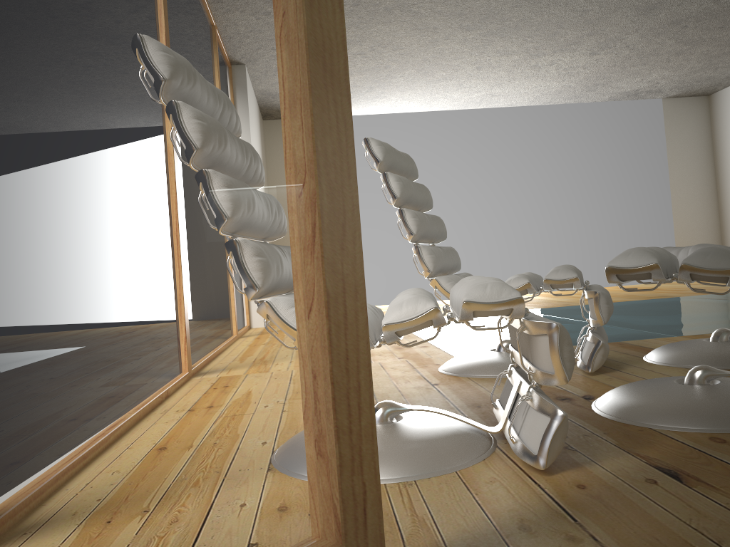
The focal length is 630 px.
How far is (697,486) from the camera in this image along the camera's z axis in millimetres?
1132

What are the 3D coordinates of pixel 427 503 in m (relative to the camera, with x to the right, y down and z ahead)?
(0.11, 0.45, 1.15)

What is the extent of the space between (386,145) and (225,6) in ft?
6.18

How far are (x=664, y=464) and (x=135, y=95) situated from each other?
1.19 meters

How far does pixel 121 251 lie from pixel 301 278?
24cm

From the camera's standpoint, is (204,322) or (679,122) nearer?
(204,322)

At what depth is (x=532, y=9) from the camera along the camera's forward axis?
5111 millimetres

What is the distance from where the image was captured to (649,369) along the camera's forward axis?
2287 mm

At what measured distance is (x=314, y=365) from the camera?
31.2 inches

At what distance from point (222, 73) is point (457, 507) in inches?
32.8

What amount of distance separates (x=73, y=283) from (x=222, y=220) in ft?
0.59

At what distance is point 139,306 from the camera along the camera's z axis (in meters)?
0.62

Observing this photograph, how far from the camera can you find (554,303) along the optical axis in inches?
235

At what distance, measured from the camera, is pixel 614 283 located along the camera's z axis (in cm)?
160

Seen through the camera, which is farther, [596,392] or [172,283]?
[596,392]

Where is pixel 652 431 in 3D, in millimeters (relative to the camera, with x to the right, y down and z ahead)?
(682, 419, 1498)

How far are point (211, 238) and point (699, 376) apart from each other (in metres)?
1.48

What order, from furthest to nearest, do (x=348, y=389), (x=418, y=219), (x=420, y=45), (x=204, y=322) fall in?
(x=420, y=45)
(x=418, y=219)
(x=348, y=389)
(x=204, y=322)

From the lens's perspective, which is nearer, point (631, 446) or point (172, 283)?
point (172, 283)

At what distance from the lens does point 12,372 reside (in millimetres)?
523

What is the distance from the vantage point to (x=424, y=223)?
2.54 metres

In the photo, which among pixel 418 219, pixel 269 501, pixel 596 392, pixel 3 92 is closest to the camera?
pixel 3 92

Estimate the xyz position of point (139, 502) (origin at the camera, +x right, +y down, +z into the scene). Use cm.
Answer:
(-21, 24, 60)
